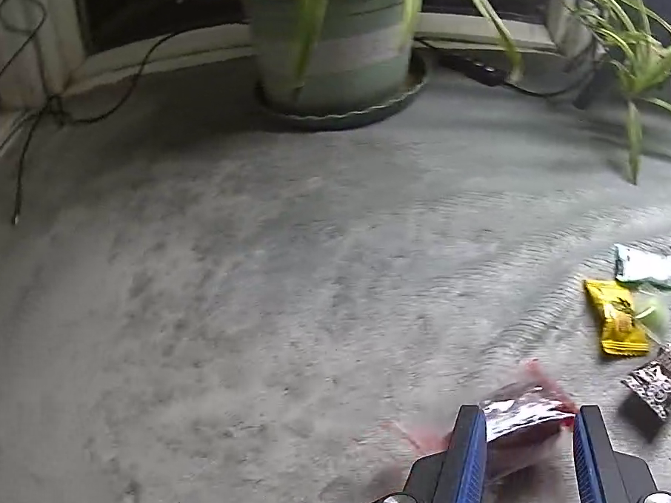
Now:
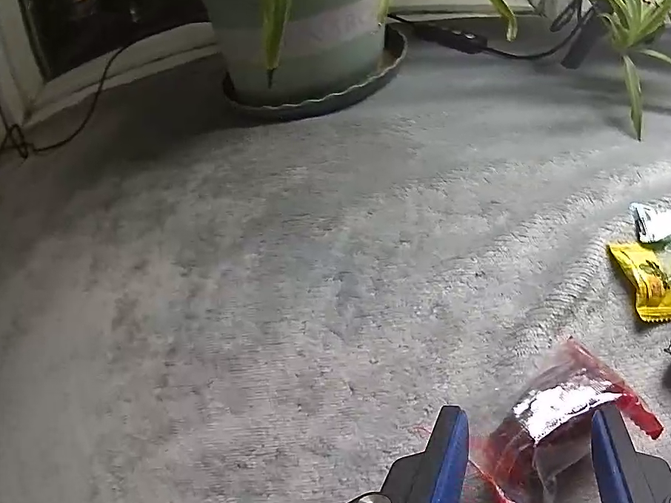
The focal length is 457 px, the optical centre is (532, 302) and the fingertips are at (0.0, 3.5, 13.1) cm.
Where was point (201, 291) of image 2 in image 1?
[212, 276]
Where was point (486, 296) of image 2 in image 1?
[466, 314]
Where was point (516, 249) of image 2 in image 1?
[500, 275]
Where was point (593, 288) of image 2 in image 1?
[565, 318]
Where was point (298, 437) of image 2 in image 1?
[281, 417]
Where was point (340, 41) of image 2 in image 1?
[365, 63]
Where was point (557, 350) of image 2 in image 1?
[520, 370]
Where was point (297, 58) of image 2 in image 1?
[323, 75]
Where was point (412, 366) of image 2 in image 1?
[391, 368]
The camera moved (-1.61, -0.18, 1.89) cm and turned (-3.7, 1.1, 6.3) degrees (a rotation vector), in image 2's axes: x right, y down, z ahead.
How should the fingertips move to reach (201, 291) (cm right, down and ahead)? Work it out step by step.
In image 1: (212, 276)
Lens distortion: too large to triangulate
Depth ≈ 18.0 cm
Right of the camera ≈ -16.2 cm
Down from the camera ≈ -0.6 cm
From the fingertips = (right, down, depth) - fingertips = (-16.2, -0.6, 18.0) - (0.0, 3.5, 13.1) = (-16.2, -4.1, 4.9) cm
Between the fingers? no
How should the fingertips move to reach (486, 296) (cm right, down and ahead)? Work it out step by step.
In image 1: (466, 314)
Lens distortion: small
With the camera's turn undone = (466, 314) rotated by (3.7, -1.1, -6.3) degrees = (457, 292)
Disparity in x = 457 - 486 = -29 px
Pixels from centre = 457 - 532 = -75 px
Depth = (focal length * move right - pixels from centre * move ahead) / disparity = (457 * (-1.61) - (-75) * 1.89) / (-29) = (-735.77 - (-141.75)) / (-29) = -594.02 / (-29) = 20.5 cm
Right of the camera = (x - centre x) * depth / focal length = (486 - 532) * 20.5 / 457 = -2.1 cm
Down from the camera = (y - centre y) * depth / focal length = (296 - 302) * 20.5 / 457 = -0.3 cm
From the fingertips = (right, down, depth) - fingertips = (-2.1, -0.3, 20.5) - (0.0, 3.5, 13.1) = (-2.1, -3.8, 7.4) cm
Between the fingers? no
